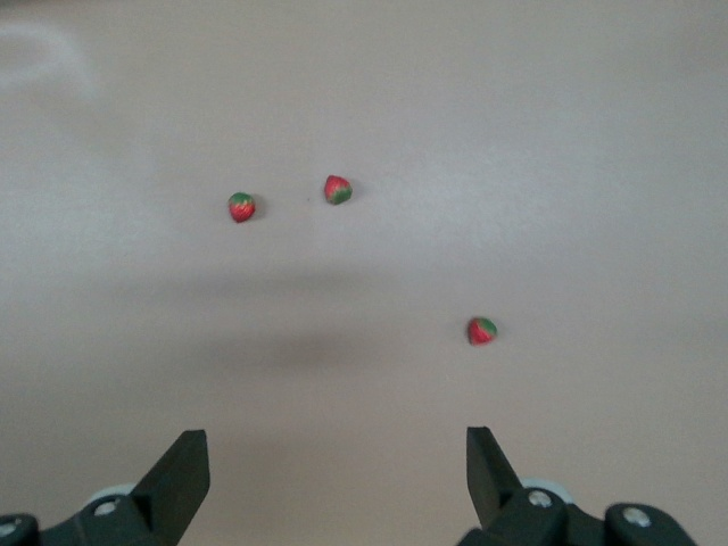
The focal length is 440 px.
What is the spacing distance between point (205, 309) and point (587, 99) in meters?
0.535

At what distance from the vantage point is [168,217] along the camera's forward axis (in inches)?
21.91

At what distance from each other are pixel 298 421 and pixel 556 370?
33.6cm

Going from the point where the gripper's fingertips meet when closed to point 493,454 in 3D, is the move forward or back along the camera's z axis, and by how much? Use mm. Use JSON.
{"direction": "back", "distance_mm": 36}

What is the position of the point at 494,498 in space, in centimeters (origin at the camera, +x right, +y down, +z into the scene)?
(3.4, 5.9, 11.6)

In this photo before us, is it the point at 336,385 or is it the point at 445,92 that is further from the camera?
the point at 336,385

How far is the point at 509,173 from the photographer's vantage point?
0.529 metres

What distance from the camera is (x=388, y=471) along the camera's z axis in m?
0.575

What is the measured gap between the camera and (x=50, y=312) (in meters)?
0.576

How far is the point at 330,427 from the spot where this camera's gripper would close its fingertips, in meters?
0.433

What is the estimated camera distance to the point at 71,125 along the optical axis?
1.801 ft

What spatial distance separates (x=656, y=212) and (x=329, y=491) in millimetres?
543

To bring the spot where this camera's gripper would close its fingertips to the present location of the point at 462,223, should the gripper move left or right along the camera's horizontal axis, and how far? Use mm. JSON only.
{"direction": "right", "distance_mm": 127}

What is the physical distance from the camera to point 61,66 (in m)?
0.541

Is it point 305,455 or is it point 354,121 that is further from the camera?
point 305,455

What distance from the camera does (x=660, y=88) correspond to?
20.10 inches

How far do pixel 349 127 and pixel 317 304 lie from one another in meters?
0.221

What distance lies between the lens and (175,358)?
0.574m

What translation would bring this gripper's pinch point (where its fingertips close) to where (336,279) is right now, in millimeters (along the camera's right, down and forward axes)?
(-28, -54, 390)

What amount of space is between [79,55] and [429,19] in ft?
1.414

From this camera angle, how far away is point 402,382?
0.562 metres

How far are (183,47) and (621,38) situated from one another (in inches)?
20.50

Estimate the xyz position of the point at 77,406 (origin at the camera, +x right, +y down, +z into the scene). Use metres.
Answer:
(-0.389, 0.177, 0.586)

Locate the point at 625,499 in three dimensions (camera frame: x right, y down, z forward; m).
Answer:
(0.333, 0.290, 0.562)
